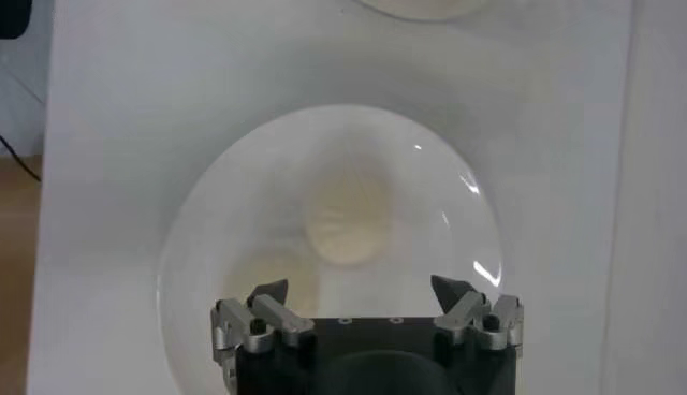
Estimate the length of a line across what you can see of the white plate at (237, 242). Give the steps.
Real size ≈ 28.7 cm
Edges: (160, 287), (472, 177)
Size in the image = √((472 - 160)² + (287 - 177)²) = 331 px
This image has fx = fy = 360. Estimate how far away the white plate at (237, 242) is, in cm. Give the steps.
Depth = focal length · real size / size in the image = 360 · 28.7 / 331 = 31.2 cm
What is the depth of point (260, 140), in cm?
28.2
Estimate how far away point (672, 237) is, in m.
0.448
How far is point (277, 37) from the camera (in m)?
0.300
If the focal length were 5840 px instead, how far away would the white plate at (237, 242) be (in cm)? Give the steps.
Depth = focal length · real size / size in the image = 5840 · 28.7 / 331 = 506.4 cm
